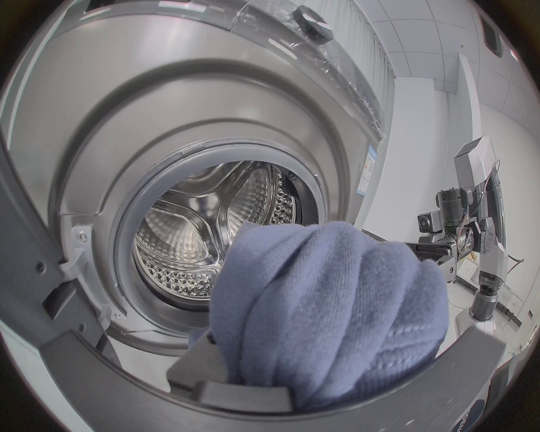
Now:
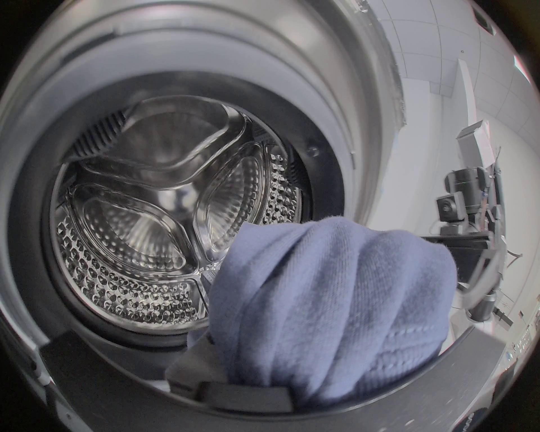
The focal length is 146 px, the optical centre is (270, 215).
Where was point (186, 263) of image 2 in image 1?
[208, 255]
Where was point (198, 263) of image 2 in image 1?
[218, 255]
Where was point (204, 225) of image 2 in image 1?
[225, 225]
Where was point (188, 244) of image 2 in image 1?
[211, 239]
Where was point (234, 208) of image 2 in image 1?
[248, 210]
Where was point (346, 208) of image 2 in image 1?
[320, 209]
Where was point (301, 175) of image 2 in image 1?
[291, 188]
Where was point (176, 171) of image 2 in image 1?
[204, 182]
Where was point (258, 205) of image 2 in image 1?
[267, 208]
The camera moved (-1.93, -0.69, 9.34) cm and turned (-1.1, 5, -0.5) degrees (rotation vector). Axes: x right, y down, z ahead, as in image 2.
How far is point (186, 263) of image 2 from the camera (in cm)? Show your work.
Same point in image 1: (208, 255)
Lens distortion: too large to triangulate
Depth by eye ≈ 37.0 cm
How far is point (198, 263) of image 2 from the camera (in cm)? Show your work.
Same point in image 1: (218, 255)
Lens distortion: too large to triangulate
Depth by eye ≈ 39.0 cm
